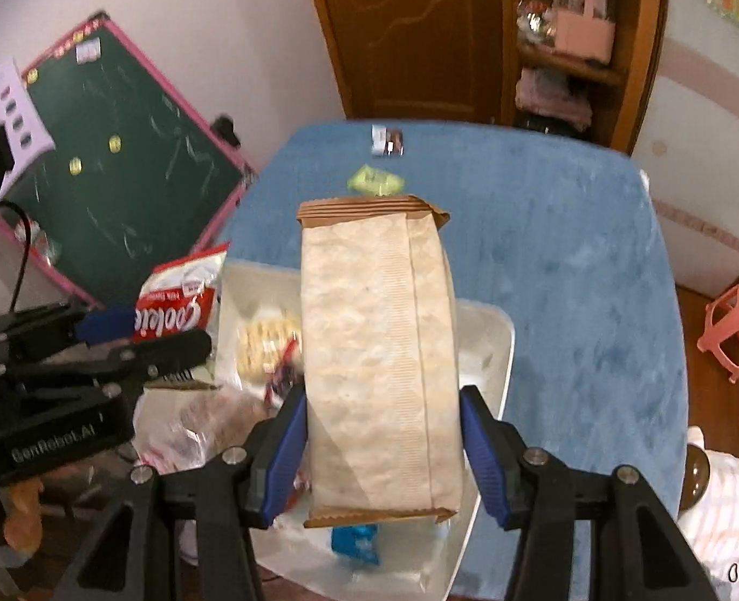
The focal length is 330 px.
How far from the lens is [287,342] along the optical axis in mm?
329

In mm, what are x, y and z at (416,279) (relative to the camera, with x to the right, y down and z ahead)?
(17, -7, 116)

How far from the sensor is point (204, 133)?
0.671 metres

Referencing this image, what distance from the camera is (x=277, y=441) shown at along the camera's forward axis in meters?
0.084

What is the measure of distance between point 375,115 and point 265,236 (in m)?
1.500

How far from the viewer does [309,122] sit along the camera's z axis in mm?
1415

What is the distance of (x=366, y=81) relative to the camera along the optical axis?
1.444 m

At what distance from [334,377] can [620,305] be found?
1.174ft

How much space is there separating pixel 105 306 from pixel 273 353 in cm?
51.2

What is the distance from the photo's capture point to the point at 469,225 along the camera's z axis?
0.400 metres

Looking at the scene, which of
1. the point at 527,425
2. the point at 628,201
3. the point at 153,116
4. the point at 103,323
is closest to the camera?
the point at 103,323

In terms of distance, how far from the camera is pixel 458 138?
0.502 meters

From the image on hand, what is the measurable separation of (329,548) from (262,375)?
0.186 meters

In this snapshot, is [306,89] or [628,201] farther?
[306,89]

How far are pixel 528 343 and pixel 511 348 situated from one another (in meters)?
0.103

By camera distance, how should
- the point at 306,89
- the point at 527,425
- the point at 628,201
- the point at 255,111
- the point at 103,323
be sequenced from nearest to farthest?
the point at 103,323 < the point at 527,425 < the point at 628,201 < the point at 255,111 < the point at 306,89

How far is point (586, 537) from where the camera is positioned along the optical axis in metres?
0.195

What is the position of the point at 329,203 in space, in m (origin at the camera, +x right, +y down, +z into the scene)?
(-0.017, -0.040, 0.133)

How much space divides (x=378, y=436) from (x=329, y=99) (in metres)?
1.770

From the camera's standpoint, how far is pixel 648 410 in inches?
9.33

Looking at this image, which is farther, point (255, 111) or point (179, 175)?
point (255, 111)

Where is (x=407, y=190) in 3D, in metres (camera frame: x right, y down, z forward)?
(0.053, -0.157, 0.452)

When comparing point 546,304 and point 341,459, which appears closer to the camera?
point 341,459
